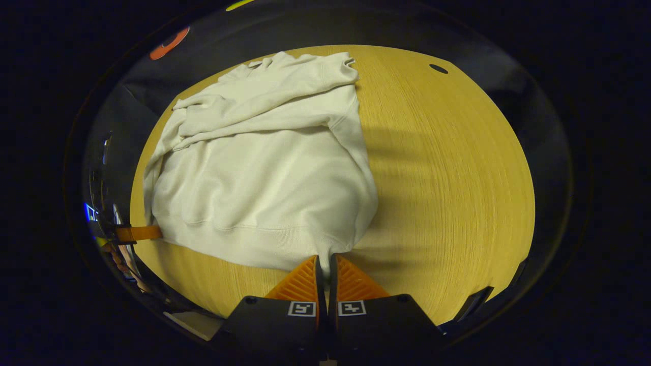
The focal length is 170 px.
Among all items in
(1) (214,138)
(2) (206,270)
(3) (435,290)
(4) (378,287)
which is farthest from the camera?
(1) (214,138)

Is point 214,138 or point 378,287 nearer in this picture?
point 378,287

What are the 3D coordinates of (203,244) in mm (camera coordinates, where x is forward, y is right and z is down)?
(160, -167, 88)

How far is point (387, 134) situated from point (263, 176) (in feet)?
0.54

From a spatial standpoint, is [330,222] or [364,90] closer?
[330,222]

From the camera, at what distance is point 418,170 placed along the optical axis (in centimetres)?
17.4

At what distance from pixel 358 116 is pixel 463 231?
216 millimetres

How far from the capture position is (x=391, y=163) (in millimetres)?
180

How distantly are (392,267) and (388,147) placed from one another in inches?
6.29

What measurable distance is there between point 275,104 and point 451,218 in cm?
29.1

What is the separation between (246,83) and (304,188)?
1.028 ft

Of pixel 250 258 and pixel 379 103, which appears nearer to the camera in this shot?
pixel 250 258

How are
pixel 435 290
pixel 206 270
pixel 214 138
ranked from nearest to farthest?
pixel 435 290 → pixel 206 270 → pixel 214 138

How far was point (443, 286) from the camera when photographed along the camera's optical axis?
126mm

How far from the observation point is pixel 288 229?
150 millimetres

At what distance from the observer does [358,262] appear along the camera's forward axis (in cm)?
15.1

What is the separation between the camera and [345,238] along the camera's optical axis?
0.15 m

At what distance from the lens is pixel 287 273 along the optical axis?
153 mm

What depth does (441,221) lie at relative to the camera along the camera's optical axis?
6.02 inches

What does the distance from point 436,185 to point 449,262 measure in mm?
112

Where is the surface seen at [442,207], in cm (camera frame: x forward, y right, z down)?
(15.7, 13.7, 2.7)

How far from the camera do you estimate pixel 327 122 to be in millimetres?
176

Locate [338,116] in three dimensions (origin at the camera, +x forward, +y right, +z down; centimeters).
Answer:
(18.1, 1.4, -9.8)
